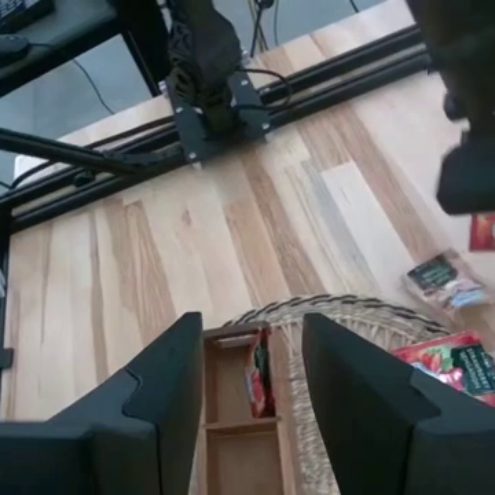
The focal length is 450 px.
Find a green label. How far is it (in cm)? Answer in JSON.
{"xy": [470, 358], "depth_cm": 39.1}
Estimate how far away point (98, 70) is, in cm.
244.4
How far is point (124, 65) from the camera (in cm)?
238.4
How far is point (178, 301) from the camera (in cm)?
52.5
